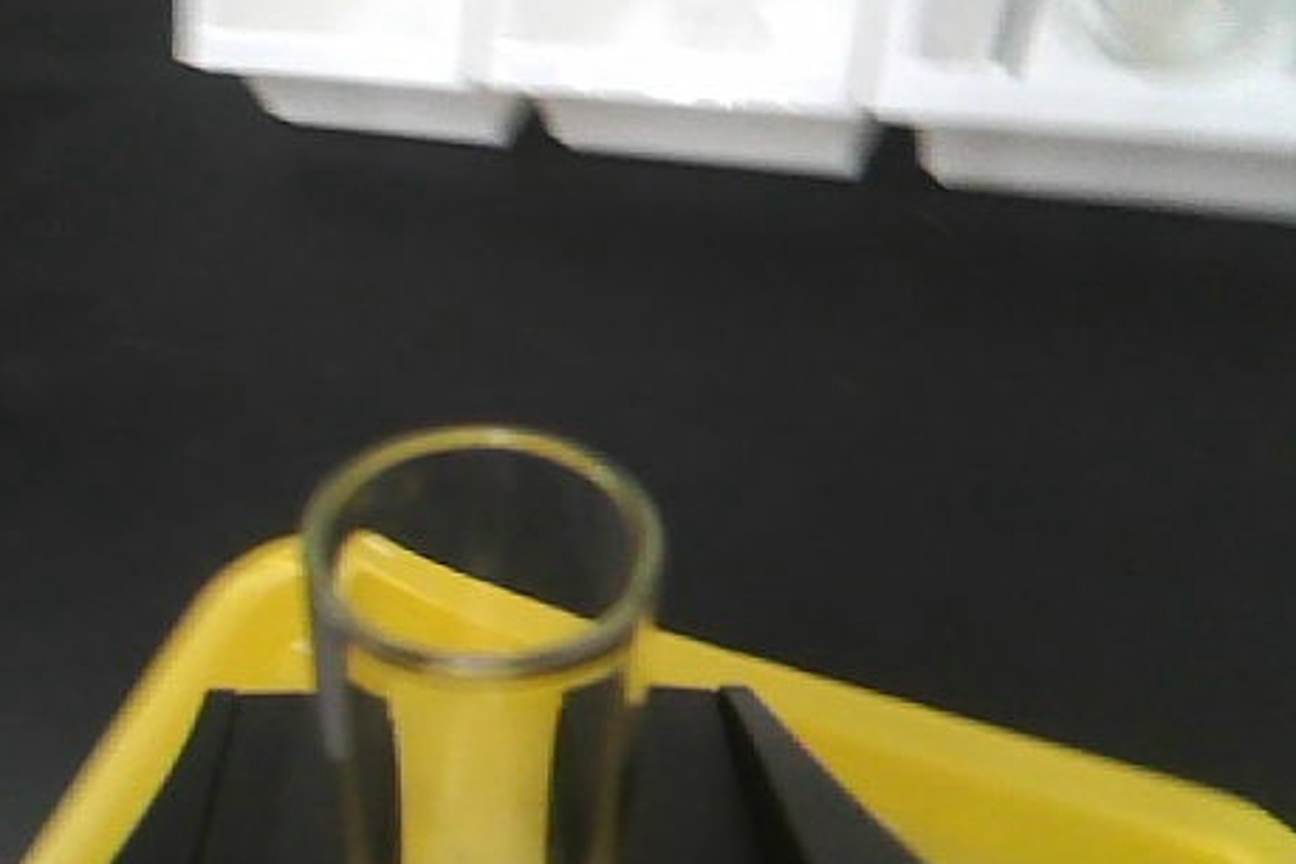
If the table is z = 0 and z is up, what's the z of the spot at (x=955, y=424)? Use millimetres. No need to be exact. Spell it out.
Zero millimetres

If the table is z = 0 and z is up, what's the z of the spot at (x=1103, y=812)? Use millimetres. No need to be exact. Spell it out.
Thirty-one millimetres

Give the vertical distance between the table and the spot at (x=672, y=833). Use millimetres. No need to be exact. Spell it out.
Two hundred eighty millimetres

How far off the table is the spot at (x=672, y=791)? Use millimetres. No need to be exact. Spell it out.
Two hundred seventy-eight millimetres

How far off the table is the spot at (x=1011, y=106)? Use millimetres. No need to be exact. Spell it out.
Fifty-six millimetres

